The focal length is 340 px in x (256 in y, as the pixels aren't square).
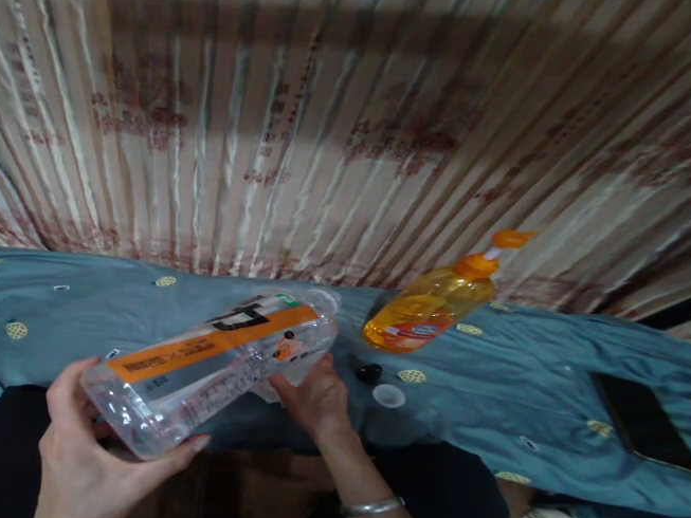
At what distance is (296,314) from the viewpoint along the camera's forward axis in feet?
0.845

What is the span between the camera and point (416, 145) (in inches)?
33.78

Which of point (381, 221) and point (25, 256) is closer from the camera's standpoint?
point (25, 256)

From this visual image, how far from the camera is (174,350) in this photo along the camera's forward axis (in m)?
0.189

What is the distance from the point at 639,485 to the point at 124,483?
0.634 meters

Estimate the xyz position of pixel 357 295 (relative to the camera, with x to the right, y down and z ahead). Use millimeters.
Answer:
(19, 92, 672)

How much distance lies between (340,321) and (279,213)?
47.5 centimetres

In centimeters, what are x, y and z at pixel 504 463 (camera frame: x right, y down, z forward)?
(19.2, 34.0, 47.1)

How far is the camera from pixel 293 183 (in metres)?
0.882

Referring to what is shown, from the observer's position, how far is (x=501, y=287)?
1.293 metres

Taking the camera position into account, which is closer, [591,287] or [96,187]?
[96,187]

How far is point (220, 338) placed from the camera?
0.211m

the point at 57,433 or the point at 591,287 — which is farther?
the point at 591,287

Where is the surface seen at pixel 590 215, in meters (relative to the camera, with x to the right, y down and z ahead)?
(0.582, -0.126, 1.191)

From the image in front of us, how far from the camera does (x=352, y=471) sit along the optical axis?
0.301 m

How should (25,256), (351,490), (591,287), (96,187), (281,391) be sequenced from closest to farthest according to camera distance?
(351,490)
(281,391)
(25,256)
(96,187)
(591,287)

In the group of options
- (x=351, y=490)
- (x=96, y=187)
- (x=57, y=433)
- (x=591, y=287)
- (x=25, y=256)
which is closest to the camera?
(x=57, y=433)

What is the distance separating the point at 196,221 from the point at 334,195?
373mm

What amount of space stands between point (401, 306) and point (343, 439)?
0.252 meters

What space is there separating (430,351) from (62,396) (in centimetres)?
54.8

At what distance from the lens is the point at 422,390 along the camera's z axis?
20.69 inches

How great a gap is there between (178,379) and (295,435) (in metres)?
0.306

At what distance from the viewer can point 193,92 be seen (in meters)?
0.712
